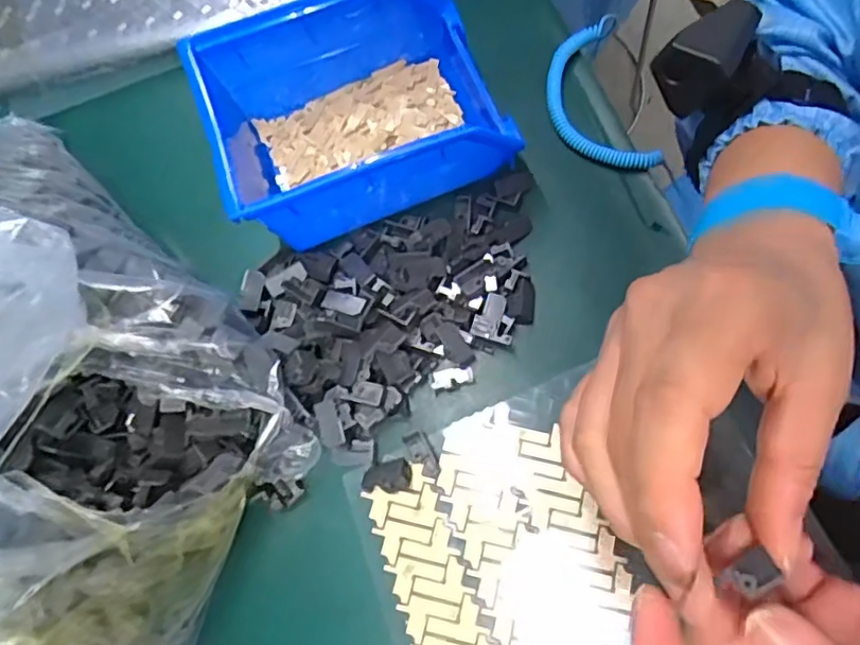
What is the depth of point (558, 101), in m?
0.357
